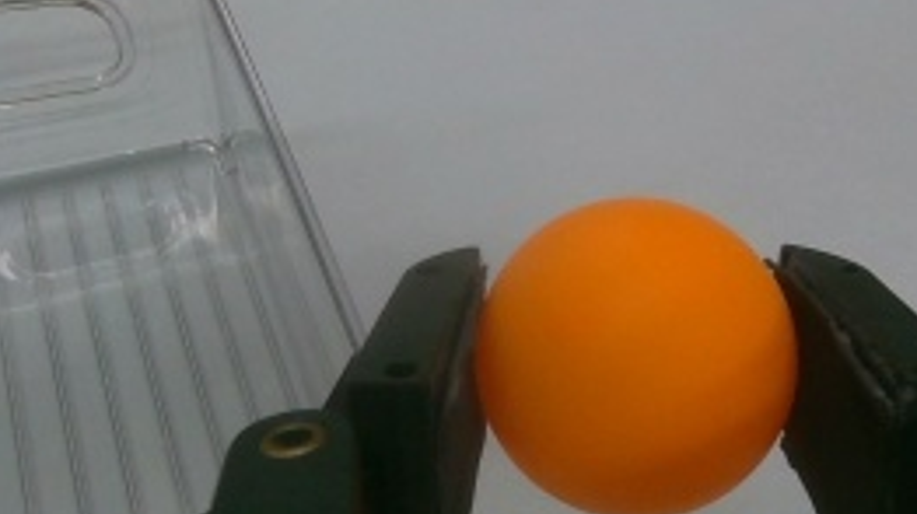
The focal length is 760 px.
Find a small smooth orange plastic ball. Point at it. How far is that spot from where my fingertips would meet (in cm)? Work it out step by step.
Where the fingertips would meet: at (621, 313), depth ~ 11.4 cm
Small smooth orange plastic ball: at (635, 351), depth ~ 7.6 cm
Ahead = object depth - fingertip depth = 7.6 - 11.4 = -3.8 cm
Right of the fingertips ~ -0.2 cm
Down from the fingertips ~ 0.1 cm
Distance = sqrt(ahead**2 + right**2 + down**2) = sqrt((-3.8)**2 + (-0.2)**2 + 0.1**2) = 3.8 cm
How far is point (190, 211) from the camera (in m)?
0.228
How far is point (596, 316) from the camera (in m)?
0.076
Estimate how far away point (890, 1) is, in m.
0.380
